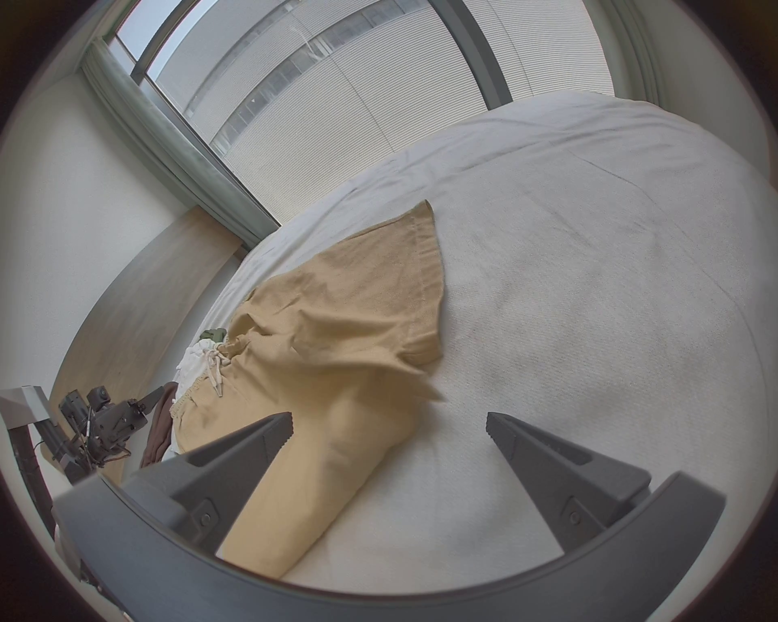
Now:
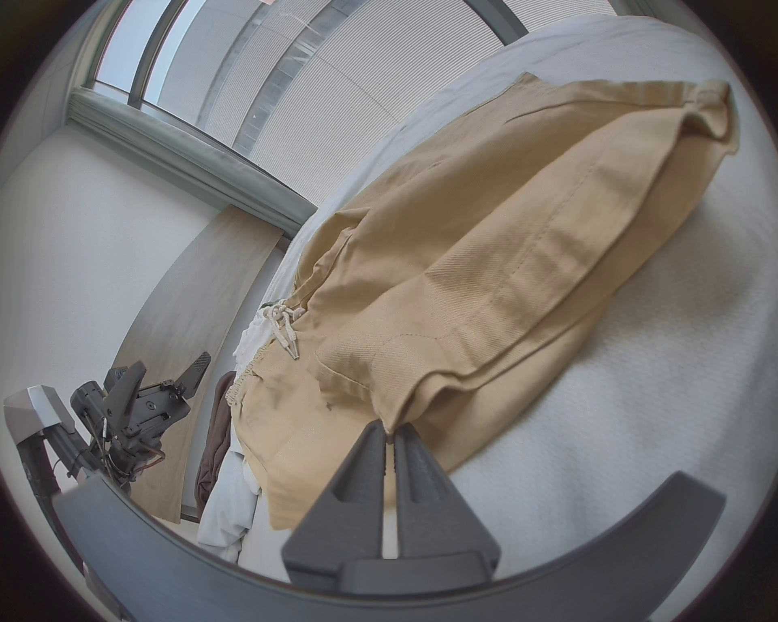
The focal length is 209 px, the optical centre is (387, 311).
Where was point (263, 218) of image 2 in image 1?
[226, 226]
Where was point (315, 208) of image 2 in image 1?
[276, 226]
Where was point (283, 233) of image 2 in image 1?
[242, 243]
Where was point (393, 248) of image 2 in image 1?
[263, 368]
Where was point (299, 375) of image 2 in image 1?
[221, 408]
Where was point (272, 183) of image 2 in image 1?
[240, 195]
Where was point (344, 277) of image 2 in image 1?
[245, 365]
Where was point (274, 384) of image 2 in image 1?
[204, 411]
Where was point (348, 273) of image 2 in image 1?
[247, 364]
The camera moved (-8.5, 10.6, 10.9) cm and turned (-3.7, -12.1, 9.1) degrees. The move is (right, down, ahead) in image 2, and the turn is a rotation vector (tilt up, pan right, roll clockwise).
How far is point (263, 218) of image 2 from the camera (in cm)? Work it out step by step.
Same point in image 1: (226, 226)
Lens distortion: too large to triangulate
Depth by eye ≈ 108.9 cm
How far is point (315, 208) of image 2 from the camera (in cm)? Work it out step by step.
Same point in image 1: (276, 226)
Lens distortion: too large to triangulate
Depth by eye ≈ 110.5 cm
